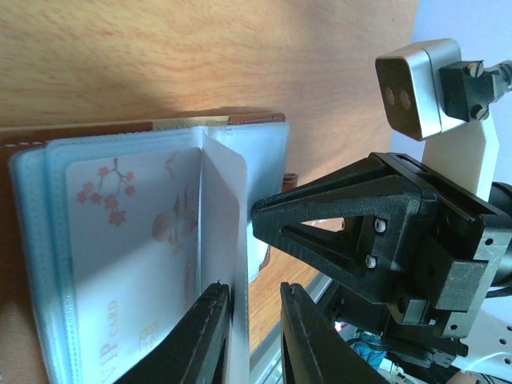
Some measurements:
Operator: If the lens is focused on the whitish credit card seen at 120,240, should I tell the photographer to turn the focus nearer or farther to sharpen the brown leather seen at 256,120?
A. nearer
B. farther
Robot: B.
Operator: If the whitish credit card seen at 120,240 were mistakenly moved to exactly where the brown leather seen at 256,120 is, would it shift to the left or right?
A. right
B. left
Robot: A.
Operator: Treating the picture as a map oriented with north at the top, which is further south: the whitish credit card seen at 120,240 or the brown leather seen at 256,120?
A. the brown leather
B. the whitish credit card
Robot: B.
Operator: For a viewer looking at a mirror reflection of this photo, which item sits on the right-hand side, the whitish credit card seen at 120,240 or the brown leather seen at 256,120?
A. the whitish credit card
B. the brown leather
Robot: A.
Operator: If this photo were turned upside down, which would then appear lower in it: the brown leather seen at 256,120 or the whitish credit card seen at 120,240?
A. the whitish credit card
B. the brown leather
Robot: B.
Operator: If the two objects were actually the same size, which would look bigger in the image, the whitish credit card seen at 120,240 or the brown leather seen at 256,120?
A. the whitish credit card
B. the brown leather
Robot: A.
